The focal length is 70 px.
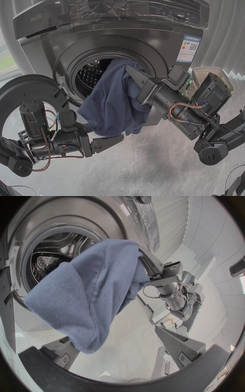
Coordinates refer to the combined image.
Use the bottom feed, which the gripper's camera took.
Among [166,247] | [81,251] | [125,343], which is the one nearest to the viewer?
[81,251]

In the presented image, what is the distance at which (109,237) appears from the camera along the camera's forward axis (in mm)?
157

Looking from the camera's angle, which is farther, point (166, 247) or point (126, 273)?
point (166, 247)

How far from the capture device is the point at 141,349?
0.759m

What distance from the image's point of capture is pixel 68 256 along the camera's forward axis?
1.040 feet

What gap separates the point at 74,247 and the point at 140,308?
2017 millimetres

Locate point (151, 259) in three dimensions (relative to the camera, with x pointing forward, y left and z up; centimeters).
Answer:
(11.9, -6.0, 7.0)

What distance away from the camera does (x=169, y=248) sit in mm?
1389

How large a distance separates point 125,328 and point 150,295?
1.843m

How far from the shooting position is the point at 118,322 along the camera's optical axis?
2.884ft

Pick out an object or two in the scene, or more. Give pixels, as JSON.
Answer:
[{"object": "blue garment", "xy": [84, 298]}, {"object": "drum", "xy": [51, 259]}]

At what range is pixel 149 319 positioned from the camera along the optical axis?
180.8 centimetres

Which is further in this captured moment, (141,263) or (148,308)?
(148,308)

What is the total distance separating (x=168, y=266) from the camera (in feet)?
0.475

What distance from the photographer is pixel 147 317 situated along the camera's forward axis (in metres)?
1.811

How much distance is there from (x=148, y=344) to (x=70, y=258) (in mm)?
1521

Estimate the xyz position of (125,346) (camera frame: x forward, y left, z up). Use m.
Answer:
(0.658, -0.040, -0.624)

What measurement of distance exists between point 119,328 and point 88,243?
94.8cm
